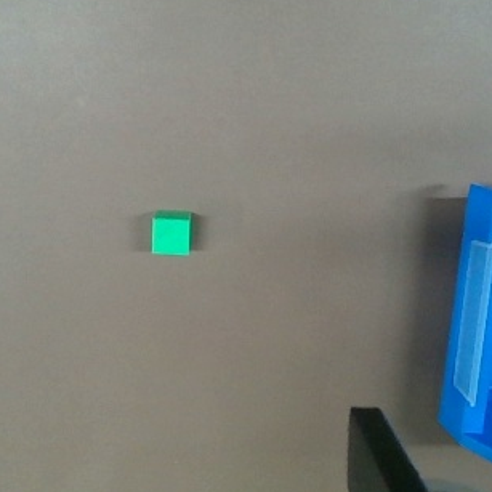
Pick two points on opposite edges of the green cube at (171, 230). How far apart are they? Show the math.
True span ≈ 3.9 cm
Edge pixels: (170, 253), (172, 211)
Span in pixels = √((172 - 170)² + (253 - 211)²) = 42 px
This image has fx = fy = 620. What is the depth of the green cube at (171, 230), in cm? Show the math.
Depth = focal length · true span / span in pixels = 620 · 3.9 / 42 = 57.6 cm
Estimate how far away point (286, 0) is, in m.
0.56
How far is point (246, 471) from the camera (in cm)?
66.3
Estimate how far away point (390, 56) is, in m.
0.57
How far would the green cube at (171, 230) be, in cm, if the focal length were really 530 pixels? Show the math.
Depth = focal length · true span / span in pixels = 530 · 3.9 / 42 = 49.2 cm
